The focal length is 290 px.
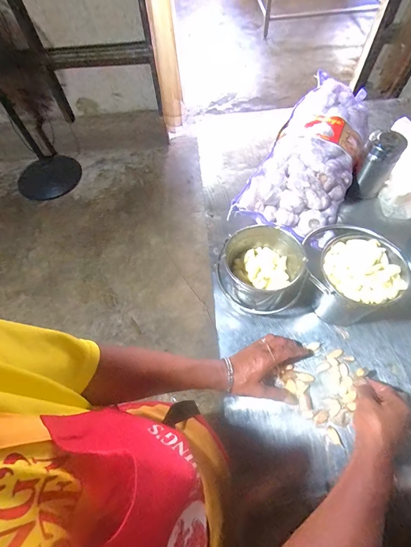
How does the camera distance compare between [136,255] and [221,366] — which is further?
[136,255]

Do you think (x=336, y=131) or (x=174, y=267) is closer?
(x=336, y=131)

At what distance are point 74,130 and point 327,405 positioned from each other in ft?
7.234

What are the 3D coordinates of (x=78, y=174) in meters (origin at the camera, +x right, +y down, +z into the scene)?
(-0.878, -0.687, 1.986)

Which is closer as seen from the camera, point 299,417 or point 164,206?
point 299,417

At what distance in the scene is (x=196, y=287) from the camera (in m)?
1.503

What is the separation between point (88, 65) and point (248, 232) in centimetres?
167.5

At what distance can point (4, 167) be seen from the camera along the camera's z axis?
1889 mm

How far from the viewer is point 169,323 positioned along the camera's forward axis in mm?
1400

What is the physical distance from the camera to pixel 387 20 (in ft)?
4.712

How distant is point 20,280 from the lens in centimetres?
149.4

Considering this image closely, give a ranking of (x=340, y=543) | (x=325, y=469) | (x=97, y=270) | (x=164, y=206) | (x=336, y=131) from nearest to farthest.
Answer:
1. (x=340, y=543)
2. (x=325, y=469)
3. (x=336, y=131)
4. (x=97, y=270)
5. (x=164, y=206)

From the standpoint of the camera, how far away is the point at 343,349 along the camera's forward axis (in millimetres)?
532

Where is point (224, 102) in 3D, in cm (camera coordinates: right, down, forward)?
(15.4, -137.1, 229.8)

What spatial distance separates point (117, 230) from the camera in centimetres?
166.6

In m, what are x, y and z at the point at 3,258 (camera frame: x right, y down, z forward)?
(-1.054, -0.077, 1.502)

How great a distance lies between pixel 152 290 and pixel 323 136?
108.5cm

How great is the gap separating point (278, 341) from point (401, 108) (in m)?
0.846

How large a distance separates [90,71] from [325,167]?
1645mm

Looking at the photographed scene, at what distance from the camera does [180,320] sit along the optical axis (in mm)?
1407

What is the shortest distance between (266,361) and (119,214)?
1.494 meters

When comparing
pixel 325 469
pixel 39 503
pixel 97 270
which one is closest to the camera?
pixel 39 503

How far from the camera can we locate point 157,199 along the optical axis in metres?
1.845
